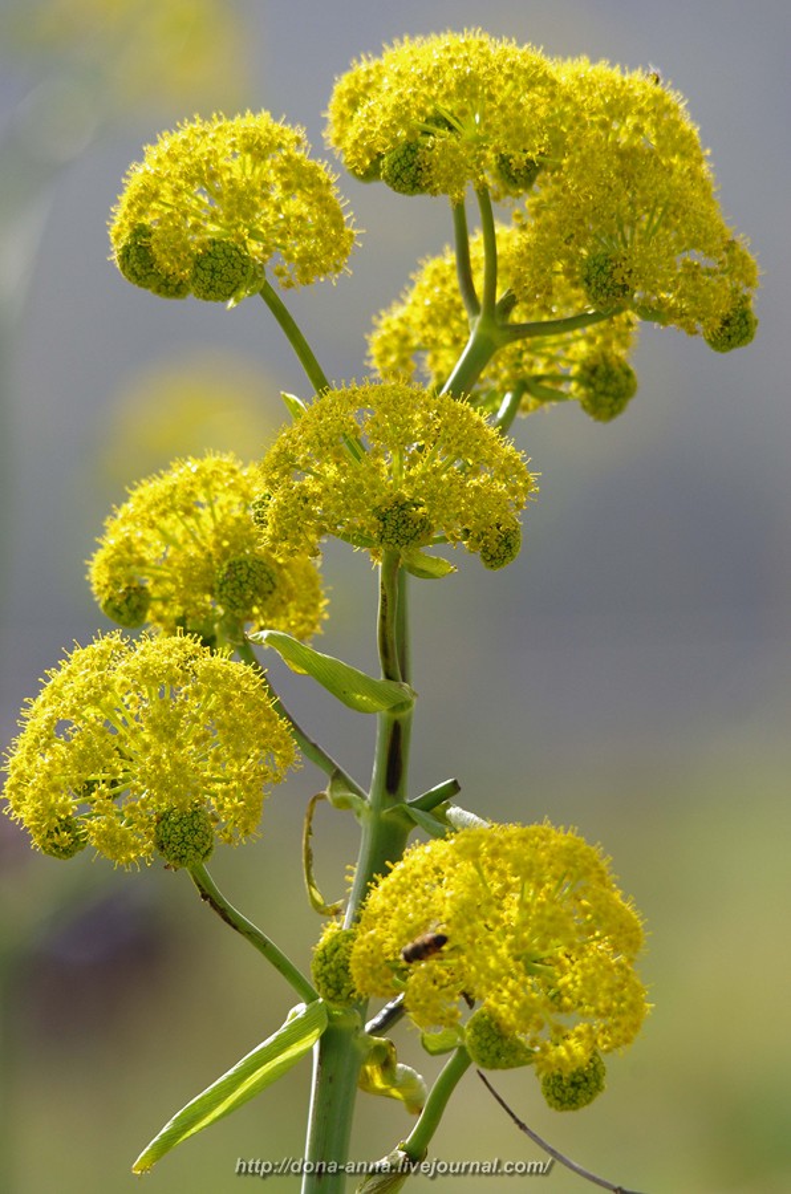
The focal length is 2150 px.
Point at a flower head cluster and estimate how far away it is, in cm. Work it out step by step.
Pixel: (563, 174)
Opposite edges: (360, 63), (750, 289)
Span in pixels = √((750 - 360)² + (289 - 63)²) = 451 px
Real span ≈ 12.6 cm
Distance = focal length · real span / span in pixels = 2150 · 12.6 / 451 = 60.1 cm
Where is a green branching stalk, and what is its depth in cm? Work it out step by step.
Pixel: (297, 729)
Opposite edges: (235, 644), (364, 797)
Span in pixels = √((364 - 235)² + (797 - 644)²) = 200 px
Real span ≈ 5.6 cm
Distance = focal length · real span / span in pixels = 2150 · 5.6 / 200 = 60.2 cm
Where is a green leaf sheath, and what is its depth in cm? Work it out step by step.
Pixel: (240, 1081)
Opposite edges: (132, 1169), (325, 1011)
Span in pixels = √((325 - 132)² + (1169 - 1011)²) = 249 px
Real span ≈ 6.3 cm
Distance = focal length · real span / span in pixels = 2150 · 6.3 / 249 = 54.4 cm
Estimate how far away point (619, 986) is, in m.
0.514
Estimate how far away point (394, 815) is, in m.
0.582
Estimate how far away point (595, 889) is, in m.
0.520
